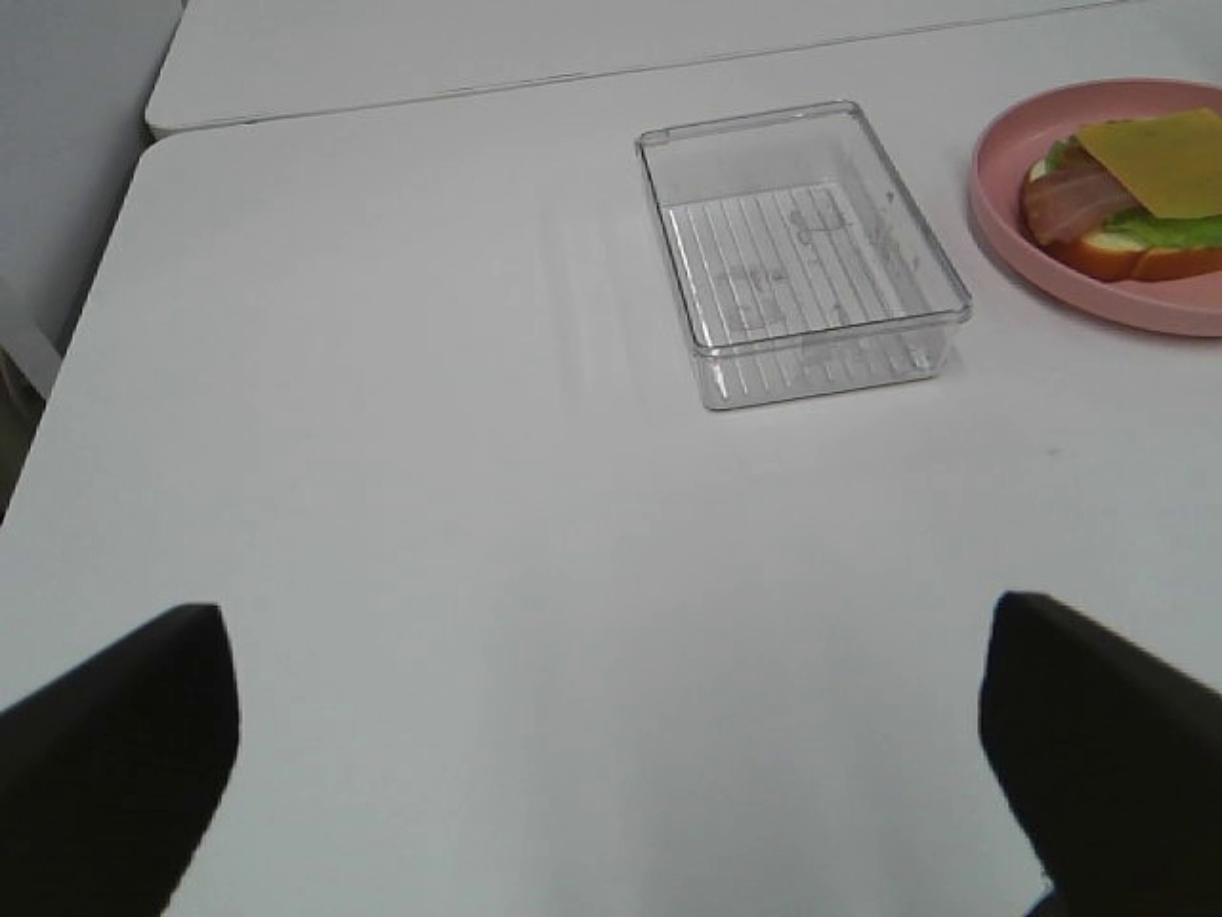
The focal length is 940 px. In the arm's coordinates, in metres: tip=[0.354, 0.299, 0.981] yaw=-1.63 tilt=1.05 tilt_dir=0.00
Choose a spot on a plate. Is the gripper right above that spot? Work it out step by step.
Plate: at (1177, 306)
Where the gripper would land: below the picture
Offset right in the picture ≈ 0.262 m
Offset up in the picture ≈ 0.281 m
Picture right, in the arm's axes = (cos(yaw), sin(yaw)) = (cos(-1.63), sin(-1.63)) = (-0.059, -0.998)
Picture up, in the arm's axes = (-sin(yaw), cos(yaw)) = (0.998, -0.059)
Move = offset right * picture right + offset up * picture up = 0.262 * (-0.059, -0.998) + 0.281 * (0.998, -0.059) = (0.265, -0.278) m
Goal = tip + move = (0.354, 0.299) + (0.265, -0.278) = (0.619, 0.021) m
Length of the move = sqrt(0.265^2 + (-0.278)^2) = 0.384 m
Lined up (within 0.02 m)? 0.384 >= 0.02, so no
